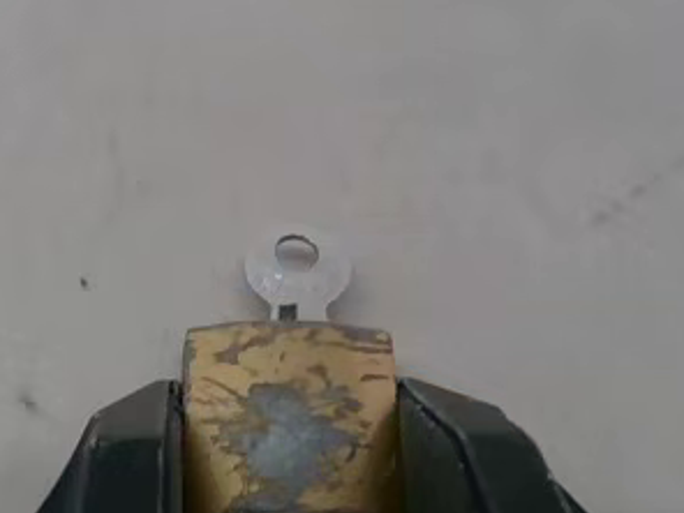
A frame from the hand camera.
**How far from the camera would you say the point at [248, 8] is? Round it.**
approximately 14 cm

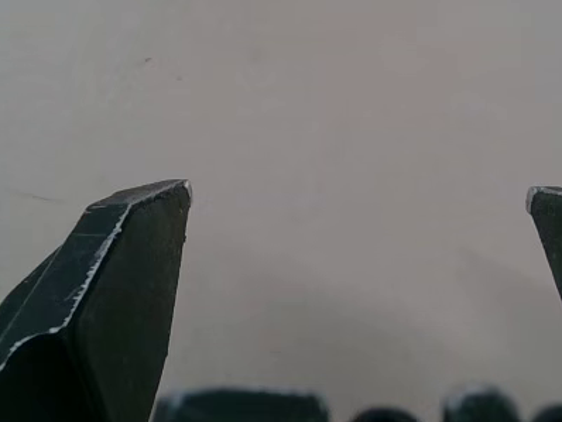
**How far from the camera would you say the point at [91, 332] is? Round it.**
approximately 6 cm

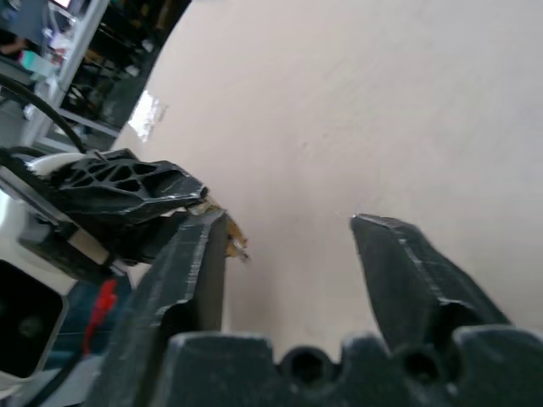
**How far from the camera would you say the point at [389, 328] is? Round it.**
approximately 8 cm

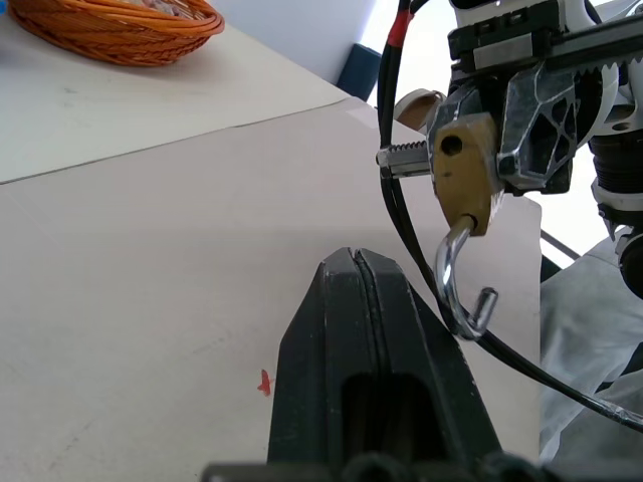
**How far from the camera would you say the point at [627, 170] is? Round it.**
approximately 25 cm

